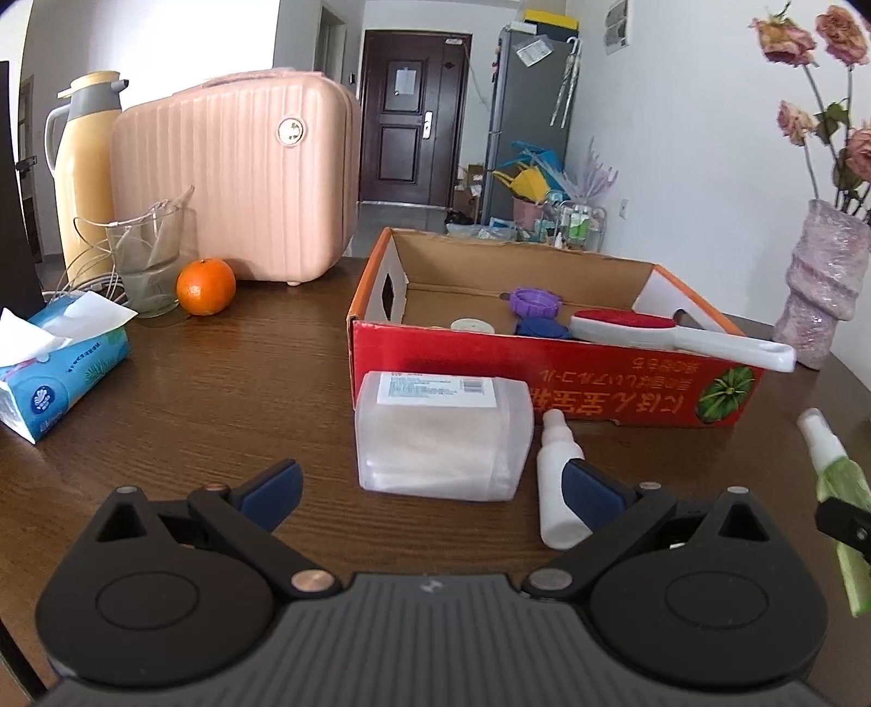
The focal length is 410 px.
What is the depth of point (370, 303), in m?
0.269
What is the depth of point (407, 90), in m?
3.709
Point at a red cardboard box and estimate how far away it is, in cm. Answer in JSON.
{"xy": [422, 280], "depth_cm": 44.7}
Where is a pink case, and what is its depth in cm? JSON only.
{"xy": [264, 146], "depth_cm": 33.6}
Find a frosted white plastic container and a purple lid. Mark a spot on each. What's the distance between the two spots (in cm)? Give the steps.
Frosted white plastic container: at (430, 435), depth ≈ 18.6 cm
Purple lid: at (527, 300), depth ≈ 40.4 cm
Gap in the image plane ≈ 13.7 cm
Depth gap = 40.4 − 18.6 = 21.8 cm
Distance = √(gap in the image plane² + depth gap²) = √(13.7² + 21.8²) = 25.7 cm
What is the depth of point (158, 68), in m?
1.774
